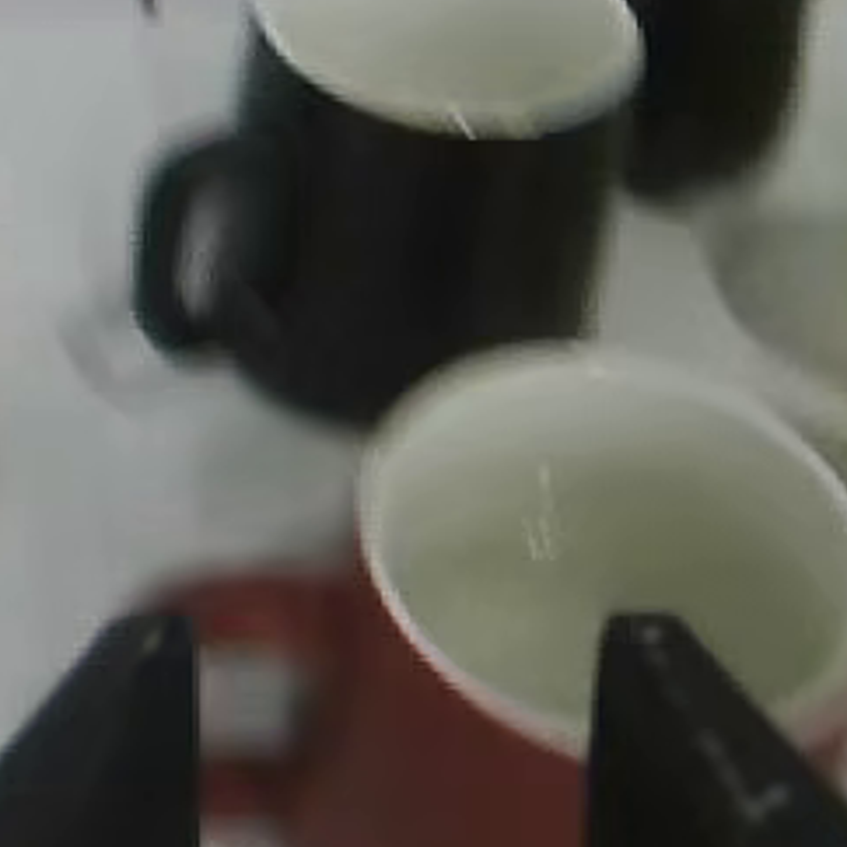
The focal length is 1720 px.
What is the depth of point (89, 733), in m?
0.098
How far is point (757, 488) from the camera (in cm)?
27.5
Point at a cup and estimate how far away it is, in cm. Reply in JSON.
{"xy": [397, 215], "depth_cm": 33.8}
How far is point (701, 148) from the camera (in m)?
0.441
